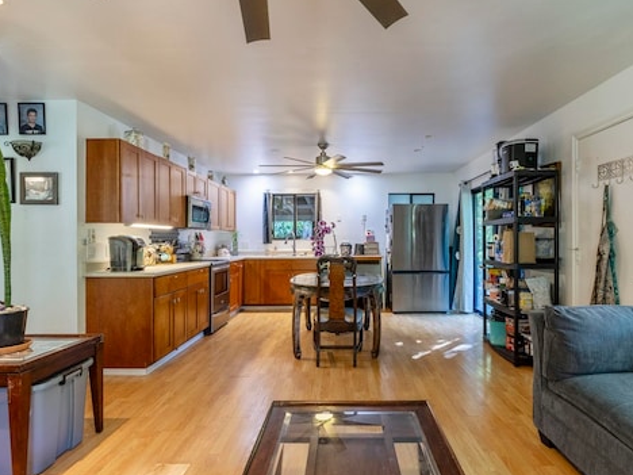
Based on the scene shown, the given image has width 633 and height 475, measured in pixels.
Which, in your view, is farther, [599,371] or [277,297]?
[277,297]

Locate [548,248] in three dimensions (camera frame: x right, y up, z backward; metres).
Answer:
(2.26, -0.11, -3.61)

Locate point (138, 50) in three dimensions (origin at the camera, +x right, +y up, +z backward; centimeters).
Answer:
(-113, 119, -258)

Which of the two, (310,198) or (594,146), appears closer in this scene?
(594,146)

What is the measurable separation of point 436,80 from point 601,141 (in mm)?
1450

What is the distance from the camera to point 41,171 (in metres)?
3.42

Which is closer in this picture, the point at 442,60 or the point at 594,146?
the point at 442,60

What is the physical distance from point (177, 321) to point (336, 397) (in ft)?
6.28

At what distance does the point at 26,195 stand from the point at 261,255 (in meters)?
4.07

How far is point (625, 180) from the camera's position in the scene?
2.75 m

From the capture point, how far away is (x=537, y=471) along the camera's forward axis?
1.83 metres

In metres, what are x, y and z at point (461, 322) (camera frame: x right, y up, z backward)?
(2.09, -1.23, -5.36)

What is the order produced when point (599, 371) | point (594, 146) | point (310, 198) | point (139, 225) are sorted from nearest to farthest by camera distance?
point (599, 371) → point (594, 146) → point (139, 225) → point (310, 198)

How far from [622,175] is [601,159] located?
0.28 metres

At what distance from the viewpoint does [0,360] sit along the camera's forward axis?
190 cm

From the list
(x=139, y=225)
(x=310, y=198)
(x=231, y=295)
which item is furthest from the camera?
(x=310, y=198)

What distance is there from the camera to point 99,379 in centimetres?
240

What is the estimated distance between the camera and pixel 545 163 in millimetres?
3769

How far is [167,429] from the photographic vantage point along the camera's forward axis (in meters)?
2.41

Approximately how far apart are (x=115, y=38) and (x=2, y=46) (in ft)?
2.54

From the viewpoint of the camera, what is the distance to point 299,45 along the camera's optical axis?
246 cm

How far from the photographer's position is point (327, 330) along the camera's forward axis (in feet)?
11.8

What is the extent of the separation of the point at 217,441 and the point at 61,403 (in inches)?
33.4
